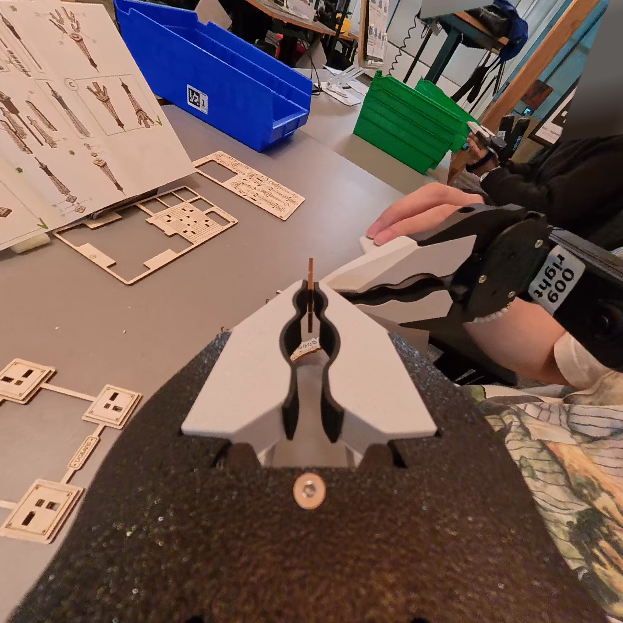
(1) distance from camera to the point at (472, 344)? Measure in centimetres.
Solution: 43.2
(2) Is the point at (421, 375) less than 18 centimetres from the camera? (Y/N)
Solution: Y
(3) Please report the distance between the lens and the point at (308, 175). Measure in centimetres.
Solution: 52.1
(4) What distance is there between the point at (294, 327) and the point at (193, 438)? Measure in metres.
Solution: 0.051
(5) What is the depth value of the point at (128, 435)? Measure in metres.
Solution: 0.063
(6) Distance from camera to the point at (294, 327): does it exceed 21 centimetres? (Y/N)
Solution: N
